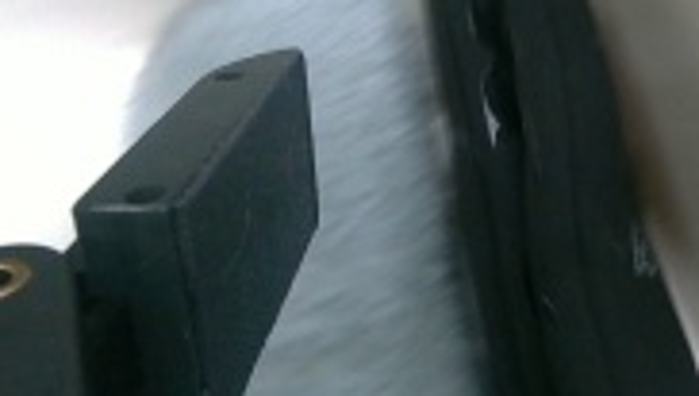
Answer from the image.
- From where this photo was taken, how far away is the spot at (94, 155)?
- approximately 26.3 centimetres
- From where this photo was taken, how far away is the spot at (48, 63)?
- approximately 26.4 centimetres
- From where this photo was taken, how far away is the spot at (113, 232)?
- approximately 7.6 centimetres
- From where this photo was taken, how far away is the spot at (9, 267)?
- approximately 7.8 centimetres
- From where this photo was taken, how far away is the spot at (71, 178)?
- approximately 26.2 centimetres
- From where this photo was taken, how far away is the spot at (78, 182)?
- approximately 26.1 centimetres
